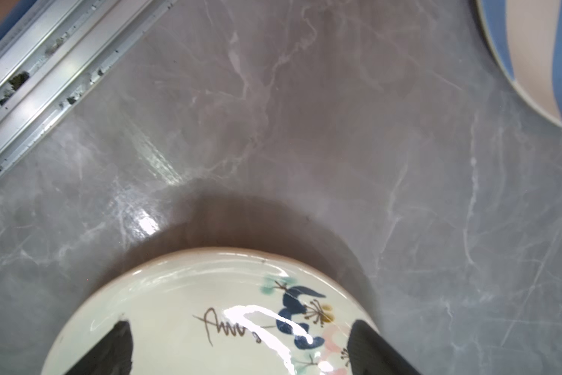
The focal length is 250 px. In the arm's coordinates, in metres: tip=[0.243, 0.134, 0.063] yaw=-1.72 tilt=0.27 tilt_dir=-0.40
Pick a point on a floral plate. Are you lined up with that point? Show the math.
Floral plate: at (240, 320)
Going straight down, the gripper lands at: (238, 278)
Offset right in the image ≈ 0.001 m
Offset up in the image ≈ -0.027 m
Image right, in the arm's axes = (cos(yaw), sin(yaw)) = (cos(-1.72), sin(-1.72)) = (-0.149, -0.989)
Image up, in the arm's axes = (-sin(yaw), cos(yaw)) = (0.989, -0.149)
Move = offset right × image right + offset up × image up = 0.001 × (-0.149, -0.989) + (-0.027) × (0.989, -0.149) = (-0.027, 0.003) m
Target = tip + move = (0.243, 0.134) + (-0.027, 0.003) = (0.216, 0.137) m
Distance to move = √((-0.027)² + 0.003²) = 0.027 m
Lined up (within 0.02 m)? 0.027 ≥ 0.02, so no
